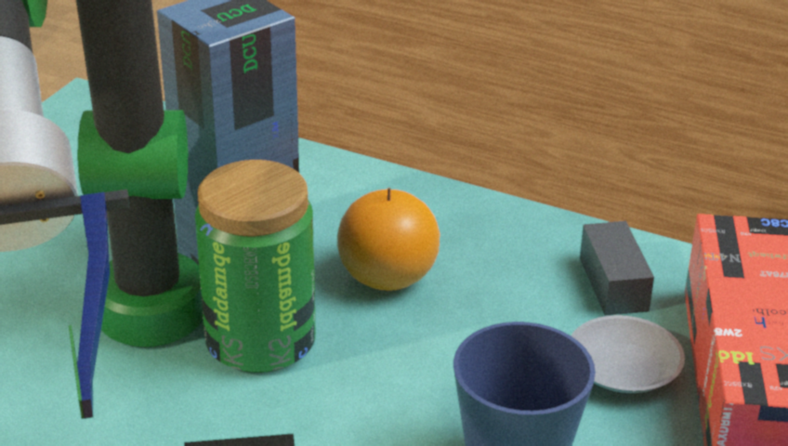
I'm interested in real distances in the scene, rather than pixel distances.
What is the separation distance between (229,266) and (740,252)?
0.345m

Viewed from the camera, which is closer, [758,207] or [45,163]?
[45,163]

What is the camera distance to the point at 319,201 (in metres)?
1.137

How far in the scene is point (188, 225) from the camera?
3.428ft

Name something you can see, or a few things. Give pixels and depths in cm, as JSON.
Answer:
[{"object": "jar", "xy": [256, 265], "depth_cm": 90.7}]

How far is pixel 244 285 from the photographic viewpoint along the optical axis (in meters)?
0.917

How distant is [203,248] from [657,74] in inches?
25.75

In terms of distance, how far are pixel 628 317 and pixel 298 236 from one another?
0.806 feet

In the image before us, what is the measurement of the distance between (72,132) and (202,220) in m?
0.346

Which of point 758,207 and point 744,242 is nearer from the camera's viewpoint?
point 744,242

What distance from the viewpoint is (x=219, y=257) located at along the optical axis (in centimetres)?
91.1

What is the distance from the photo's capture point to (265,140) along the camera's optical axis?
0.990 meters

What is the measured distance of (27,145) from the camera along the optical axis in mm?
702

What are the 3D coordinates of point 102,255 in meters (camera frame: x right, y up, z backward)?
(-0.141, -0.016, -0.693)

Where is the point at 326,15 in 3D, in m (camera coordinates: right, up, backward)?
(-0.074, 0.228, -1.564)

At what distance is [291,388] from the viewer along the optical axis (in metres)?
0.954

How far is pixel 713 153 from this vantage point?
144.1cm
